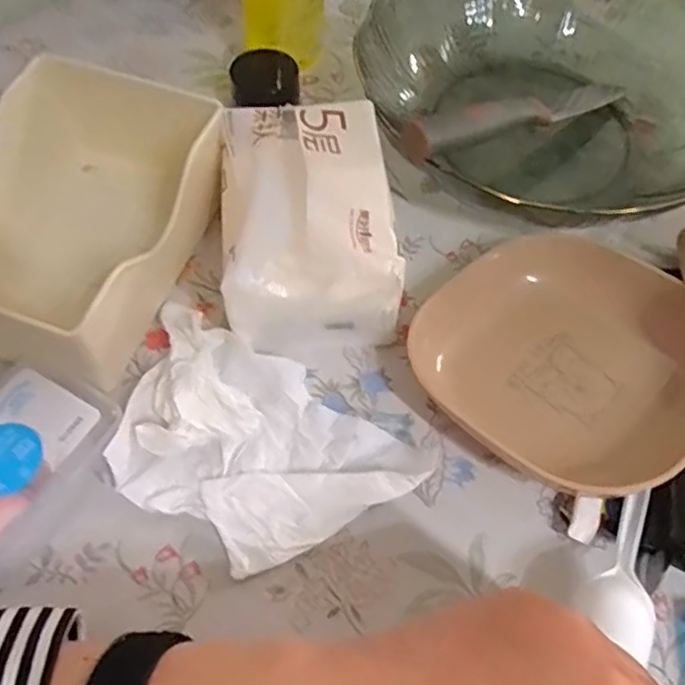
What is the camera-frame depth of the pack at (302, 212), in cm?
35.1
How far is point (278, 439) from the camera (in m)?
0.31
